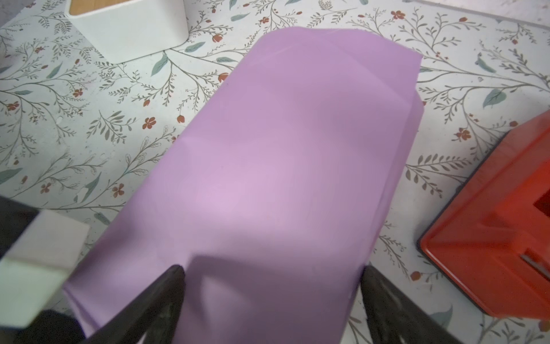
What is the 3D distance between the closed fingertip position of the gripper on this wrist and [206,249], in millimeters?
37

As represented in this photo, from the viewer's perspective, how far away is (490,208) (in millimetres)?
124

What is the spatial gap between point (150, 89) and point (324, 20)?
25.7cm

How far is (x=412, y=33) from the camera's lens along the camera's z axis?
251mm

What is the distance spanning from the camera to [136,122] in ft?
0.772

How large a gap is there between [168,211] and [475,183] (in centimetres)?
23.1

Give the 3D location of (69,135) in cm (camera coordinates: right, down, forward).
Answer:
(-25.0, -3.7, 23.6)

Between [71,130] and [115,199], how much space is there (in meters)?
0.120

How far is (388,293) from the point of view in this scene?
0.245 ft

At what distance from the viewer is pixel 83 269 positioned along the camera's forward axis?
100 mm

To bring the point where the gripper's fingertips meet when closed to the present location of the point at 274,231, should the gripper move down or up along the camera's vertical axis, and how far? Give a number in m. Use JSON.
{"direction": "up", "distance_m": 0.020}

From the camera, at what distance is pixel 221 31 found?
0.285 metres

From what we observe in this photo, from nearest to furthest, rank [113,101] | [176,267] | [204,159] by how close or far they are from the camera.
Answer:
1. [176,267]
2. [204,159]
3. [113,101]

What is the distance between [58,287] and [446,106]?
324 millimetres

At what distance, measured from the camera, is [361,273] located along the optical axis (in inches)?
3.76

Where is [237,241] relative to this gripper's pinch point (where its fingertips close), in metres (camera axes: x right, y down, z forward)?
(-0.019, -0.015, 0.006)

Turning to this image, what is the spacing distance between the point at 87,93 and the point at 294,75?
302mm

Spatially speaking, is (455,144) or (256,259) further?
(455,144)

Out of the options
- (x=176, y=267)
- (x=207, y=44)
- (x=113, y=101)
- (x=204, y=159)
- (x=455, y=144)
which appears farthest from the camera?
(x=207, y=44)

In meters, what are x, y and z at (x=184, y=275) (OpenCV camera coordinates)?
(-0.045, 0.051, 0.098)

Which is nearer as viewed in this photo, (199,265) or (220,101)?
(199,265)

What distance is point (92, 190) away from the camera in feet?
0.675

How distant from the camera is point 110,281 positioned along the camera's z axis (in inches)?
3.88

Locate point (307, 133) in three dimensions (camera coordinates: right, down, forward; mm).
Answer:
(20, -19, 111)

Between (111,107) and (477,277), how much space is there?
38.9 cm

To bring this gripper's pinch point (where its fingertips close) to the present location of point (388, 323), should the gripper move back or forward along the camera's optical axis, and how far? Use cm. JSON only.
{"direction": "back", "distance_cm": 1.8}

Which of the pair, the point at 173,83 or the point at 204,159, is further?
the point at 173,83
